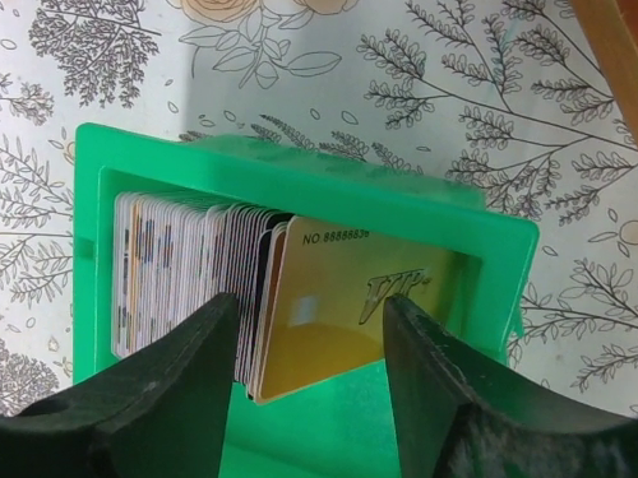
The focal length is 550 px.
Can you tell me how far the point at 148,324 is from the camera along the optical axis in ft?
0.527

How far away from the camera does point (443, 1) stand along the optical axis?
0.185m

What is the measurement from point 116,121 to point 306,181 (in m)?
0.131

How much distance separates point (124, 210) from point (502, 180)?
0.420ft

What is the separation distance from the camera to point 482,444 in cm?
6.4

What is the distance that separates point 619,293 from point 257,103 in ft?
0.493

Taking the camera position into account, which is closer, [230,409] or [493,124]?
[493,124]

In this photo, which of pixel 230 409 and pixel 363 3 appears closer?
pixel 363 3

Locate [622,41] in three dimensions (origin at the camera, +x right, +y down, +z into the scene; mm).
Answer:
(78, -51, 141)

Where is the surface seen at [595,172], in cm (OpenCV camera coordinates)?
(9.4, -2.3, 18.8)

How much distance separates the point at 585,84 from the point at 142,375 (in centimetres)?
16.6

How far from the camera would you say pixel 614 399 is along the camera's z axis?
0.687ft

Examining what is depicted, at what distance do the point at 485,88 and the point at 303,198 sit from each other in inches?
3.64

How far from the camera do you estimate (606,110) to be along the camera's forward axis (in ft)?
0.597

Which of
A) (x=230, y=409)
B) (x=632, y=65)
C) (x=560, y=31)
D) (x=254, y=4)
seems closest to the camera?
(x=632, y=65)

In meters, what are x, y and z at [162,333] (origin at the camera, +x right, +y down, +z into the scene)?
(-0.045, 0.027, 0.160)

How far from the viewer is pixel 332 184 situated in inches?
5.21

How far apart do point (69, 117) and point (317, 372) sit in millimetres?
158

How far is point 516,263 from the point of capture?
12.3cm

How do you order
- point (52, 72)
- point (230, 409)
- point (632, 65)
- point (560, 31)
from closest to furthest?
point (632, 65) → point (560, 31) → point (52, 72) → point (230, 409)

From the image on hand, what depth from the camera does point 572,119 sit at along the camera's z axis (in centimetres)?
18.6

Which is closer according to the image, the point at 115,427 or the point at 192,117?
the point at 115,427

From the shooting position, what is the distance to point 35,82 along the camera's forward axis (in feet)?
0.768
